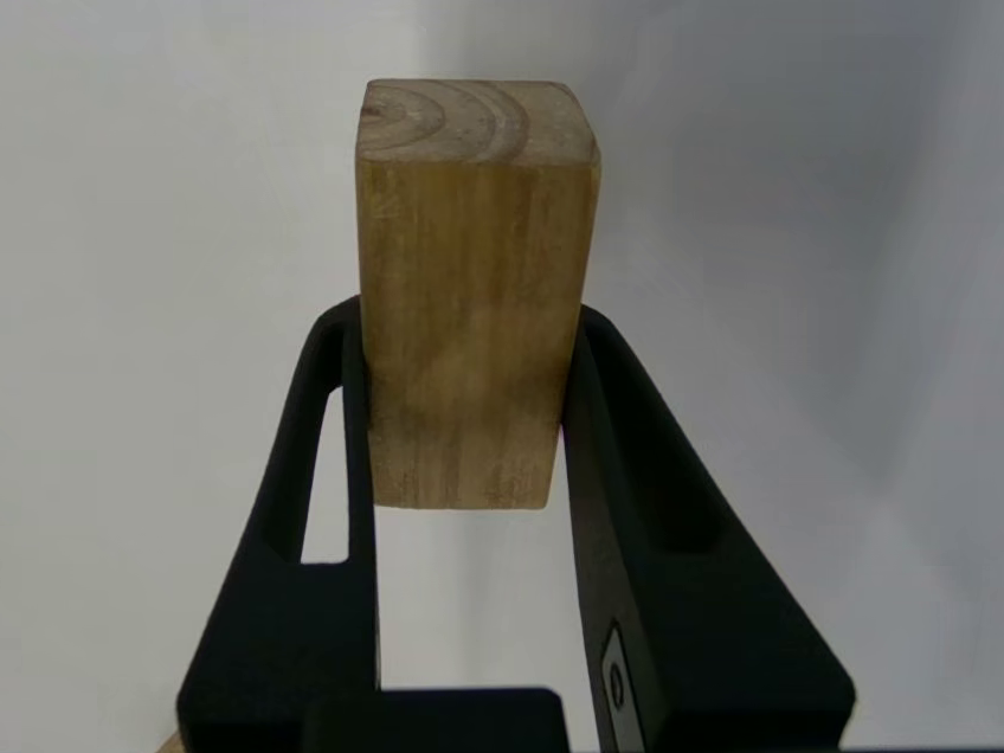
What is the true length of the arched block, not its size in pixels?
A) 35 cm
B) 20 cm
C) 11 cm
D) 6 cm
D)
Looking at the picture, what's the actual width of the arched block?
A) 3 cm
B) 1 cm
A)
